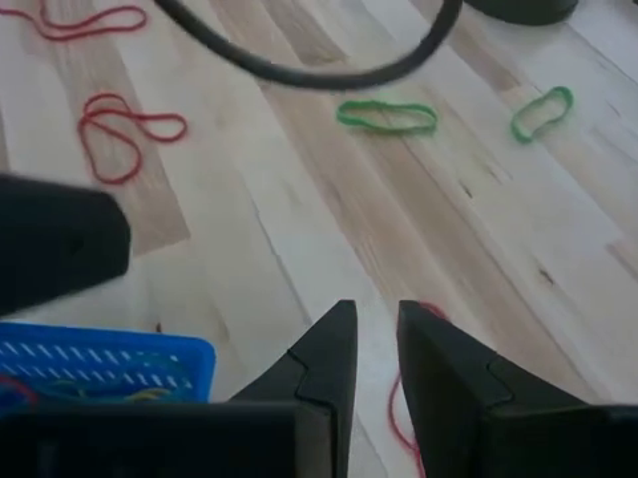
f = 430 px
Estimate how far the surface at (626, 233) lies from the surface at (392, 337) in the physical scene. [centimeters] roughly 18.4 cm
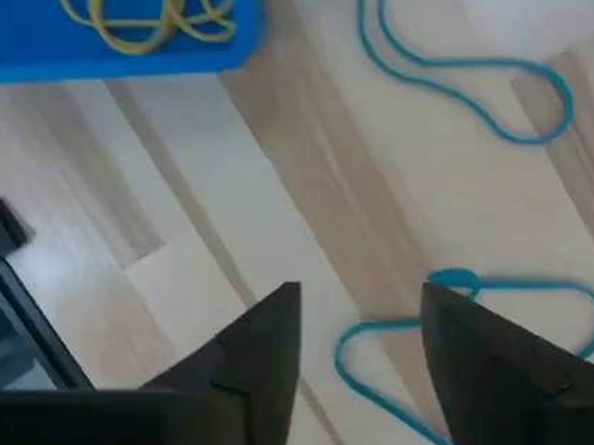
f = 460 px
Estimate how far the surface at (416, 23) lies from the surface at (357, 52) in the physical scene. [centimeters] roughly 2.3 cm
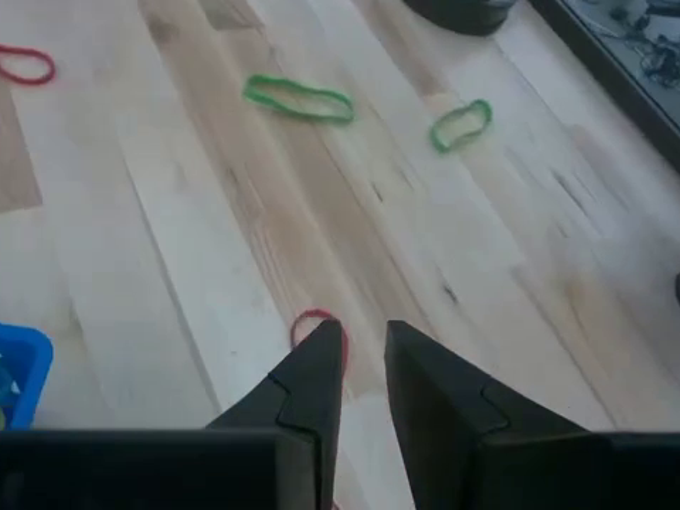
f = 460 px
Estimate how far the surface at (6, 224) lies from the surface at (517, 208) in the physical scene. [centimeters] roughly 30.9 cm
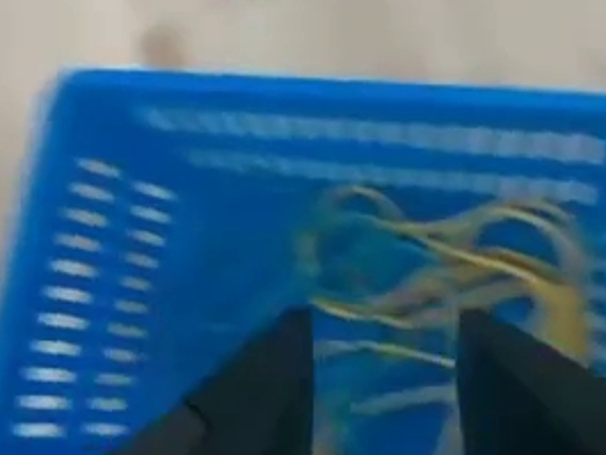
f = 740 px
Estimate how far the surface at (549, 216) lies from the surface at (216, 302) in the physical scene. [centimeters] roughly 9.9 cm
